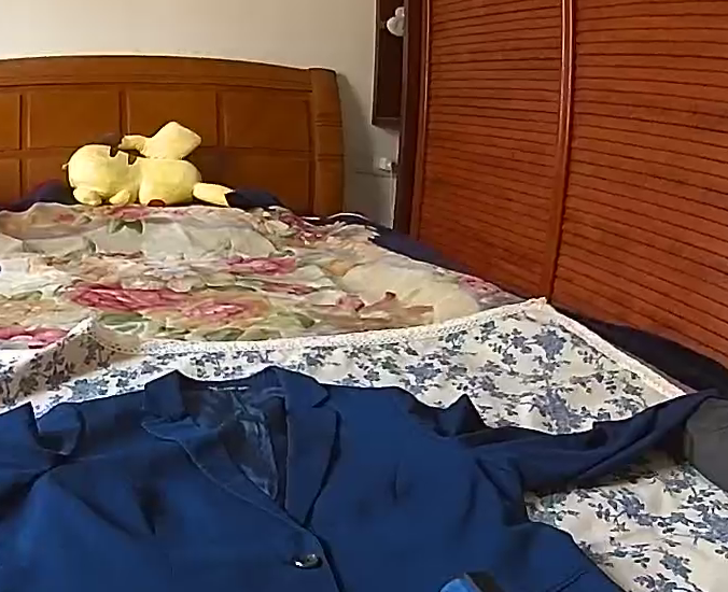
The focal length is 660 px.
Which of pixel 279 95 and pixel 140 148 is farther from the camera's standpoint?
pixel 279 95

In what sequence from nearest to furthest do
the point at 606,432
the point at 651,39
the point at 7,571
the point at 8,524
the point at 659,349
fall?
the point at 7,571 < the point at 8,524 < the point at 606,432 < the point at 659,349 < the point at 651,39

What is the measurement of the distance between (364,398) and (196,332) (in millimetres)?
360

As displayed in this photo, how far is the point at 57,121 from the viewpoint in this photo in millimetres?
1847

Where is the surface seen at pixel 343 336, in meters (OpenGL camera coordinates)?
(-0.033, -0.062, -1.026)

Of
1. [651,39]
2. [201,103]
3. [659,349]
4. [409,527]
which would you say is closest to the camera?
[409,527]

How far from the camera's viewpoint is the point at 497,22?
5.199 ft

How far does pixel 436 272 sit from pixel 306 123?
1.103 meters

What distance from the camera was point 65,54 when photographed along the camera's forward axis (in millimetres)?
1893

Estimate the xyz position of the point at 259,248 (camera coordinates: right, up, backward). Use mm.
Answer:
(-268, 124, -1693)

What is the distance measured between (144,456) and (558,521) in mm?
405

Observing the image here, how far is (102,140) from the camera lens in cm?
190.8

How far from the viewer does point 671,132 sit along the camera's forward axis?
3.595 ft

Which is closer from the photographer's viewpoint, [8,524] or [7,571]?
[7,571]

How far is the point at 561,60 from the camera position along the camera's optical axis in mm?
1367

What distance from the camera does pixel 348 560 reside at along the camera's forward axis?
48.3cm

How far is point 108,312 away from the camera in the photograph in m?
1.065

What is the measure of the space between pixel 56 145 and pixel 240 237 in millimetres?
688

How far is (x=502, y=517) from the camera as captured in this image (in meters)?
0.552

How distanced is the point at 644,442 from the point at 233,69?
1829mm

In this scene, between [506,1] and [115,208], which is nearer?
[506,1]

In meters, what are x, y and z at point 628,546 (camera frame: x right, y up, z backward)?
(0.265, -0.218, -0.563)

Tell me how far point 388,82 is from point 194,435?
74.93 inches
